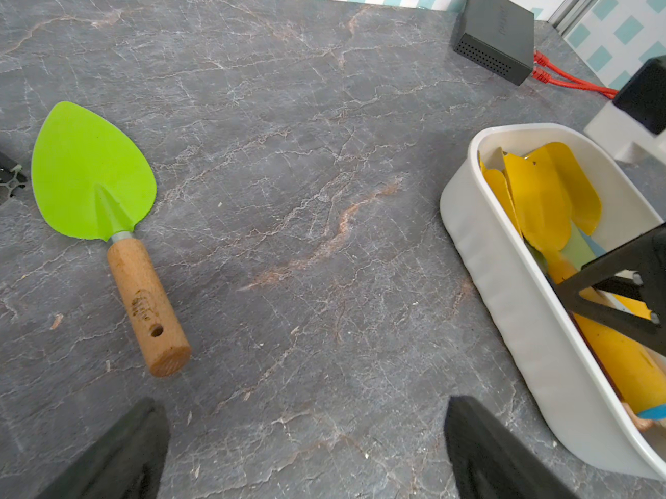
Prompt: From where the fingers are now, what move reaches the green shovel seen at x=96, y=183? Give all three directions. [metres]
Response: 0.145 m left, 0.003 m up, 0.165 m forward

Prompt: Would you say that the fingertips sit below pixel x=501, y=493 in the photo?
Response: no

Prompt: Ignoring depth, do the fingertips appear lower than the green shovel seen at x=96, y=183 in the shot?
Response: yes

